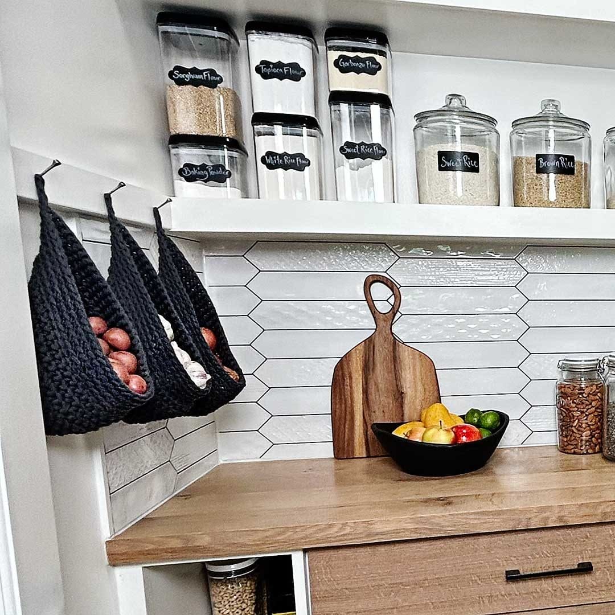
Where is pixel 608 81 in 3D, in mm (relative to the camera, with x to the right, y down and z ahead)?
(878, -661, 1591)

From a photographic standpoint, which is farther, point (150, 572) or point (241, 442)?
point (241, 442)

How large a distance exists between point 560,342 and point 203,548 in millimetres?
1185

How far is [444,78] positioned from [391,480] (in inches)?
42.9

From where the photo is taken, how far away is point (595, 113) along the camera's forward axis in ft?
5.24

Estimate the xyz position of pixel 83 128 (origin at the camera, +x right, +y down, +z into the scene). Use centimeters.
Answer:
(-42, -34, 102)

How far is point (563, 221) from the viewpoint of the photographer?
4.45 ft

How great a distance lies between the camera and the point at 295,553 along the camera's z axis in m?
1.06

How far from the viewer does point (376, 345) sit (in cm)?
152

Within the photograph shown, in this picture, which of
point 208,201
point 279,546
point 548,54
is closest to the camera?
point 279,546

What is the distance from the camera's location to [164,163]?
1317 millimetres

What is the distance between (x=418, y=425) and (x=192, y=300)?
2.13 feet

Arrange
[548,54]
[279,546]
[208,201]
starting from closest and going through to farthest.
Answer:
[279,546]
[208,201]
[548,54]

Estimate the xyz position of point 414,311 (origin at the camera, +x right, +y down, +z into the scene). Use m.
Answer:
(0.31, 0.01, 1.57)

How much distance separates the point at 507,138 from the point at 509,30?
304mm

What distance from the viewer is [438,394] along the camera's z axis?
1.52m

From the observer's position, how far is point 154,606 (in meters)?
1.08

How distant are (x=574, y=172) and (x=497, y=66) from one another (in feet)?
1.30

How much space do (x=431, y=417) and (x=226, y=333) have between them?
59 cm

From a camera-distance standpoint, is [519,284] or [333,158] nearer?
[333,158]

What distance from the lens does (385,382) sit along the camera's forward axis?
1.51m

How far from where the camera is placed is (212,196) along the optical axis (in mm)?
1286

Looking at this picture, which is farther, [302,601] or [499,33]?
[499,33]
